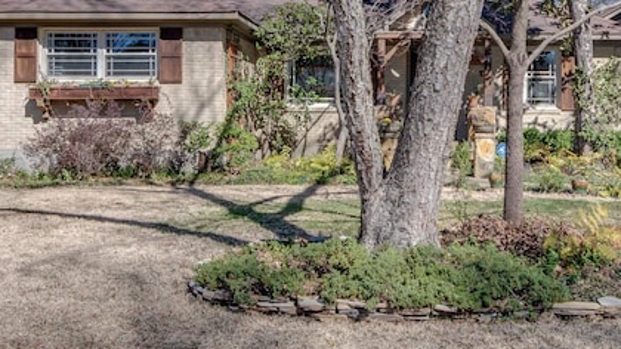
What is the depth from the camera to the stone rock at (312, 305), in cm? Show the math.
Edges: (296, 304), (324, 304)
Real span parallel to the image plane: about 19.3 cm
Apparent span = 324 - 296 = 28 px
Focal length: about 730 px
Distance = focal length * real span / apparent span = 730 * 19.3 / 28 = 503.2 cm
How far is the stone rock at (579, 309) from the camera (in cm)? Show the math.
Edges: (551, 308), (600, 308)
Real span parallel to the image plane: about 33.6 cm
Apparent span = 600 - 551 = 49 px
Distance = focal length * real span / apparent span = 730 * 33.6 / 49 = 500.6 cm
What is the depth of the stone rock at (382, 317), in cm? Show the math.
Edges: (365, 317), (403, 318)
Real span parallel to the image plane: about 26.0 cm
Apparent span = sqrt((403 - 365)^2 + (318 - 317)^2) = 38 px
Distance = focal length * real span / apparent span = 730 * 26.0 / 38 = 499.5 cm
